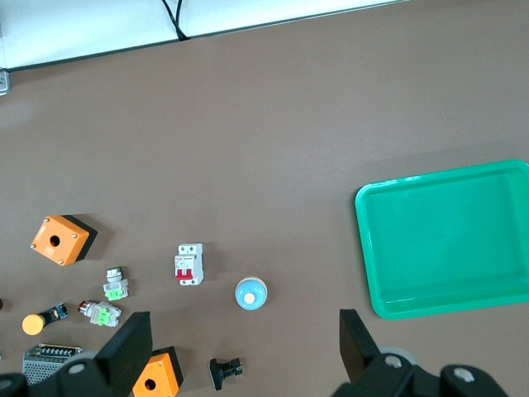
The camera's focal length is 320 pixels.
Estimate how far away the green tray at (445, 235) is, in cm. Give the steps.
True size ≈ 26.5 cm
Edges: (440, 172), (459, 309)
Size in pixels = √((459 - 440)² + (309 - 172)²) = 138 px
Distance from the camera = focal length × true size / size in pixels = 320 × 26.5 / 138 = 61.4 cm
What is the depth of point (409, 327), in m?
0.631
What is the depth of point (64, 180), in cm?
68.4
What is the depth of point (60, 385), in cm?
9.6
